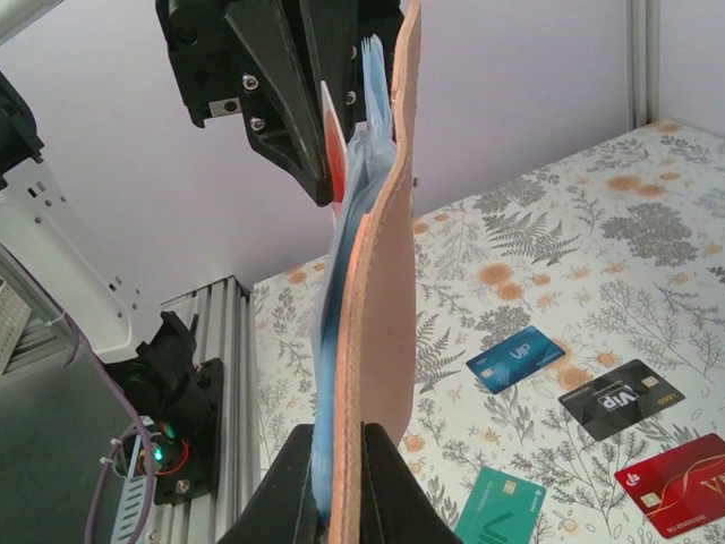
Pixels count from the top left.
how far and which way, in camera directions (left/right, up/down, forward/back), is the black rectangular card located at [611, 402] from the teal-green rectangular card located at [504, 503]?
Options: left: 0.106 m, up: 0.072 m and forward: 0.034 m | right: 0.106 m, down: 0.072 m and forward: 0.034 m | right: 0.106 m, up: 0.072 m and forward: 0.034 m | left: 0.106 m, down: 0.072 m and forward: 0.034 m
right: 0.106 m, up: 0.072 m and forward: 0.034 m

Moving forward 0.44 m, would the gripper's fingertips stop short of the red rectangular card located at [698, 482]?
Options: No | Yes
No

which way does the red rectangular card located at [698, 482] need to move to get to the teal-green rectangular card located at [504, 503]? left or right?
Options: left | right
left

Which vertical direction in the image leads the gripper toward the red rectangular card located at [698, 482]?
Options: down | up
down

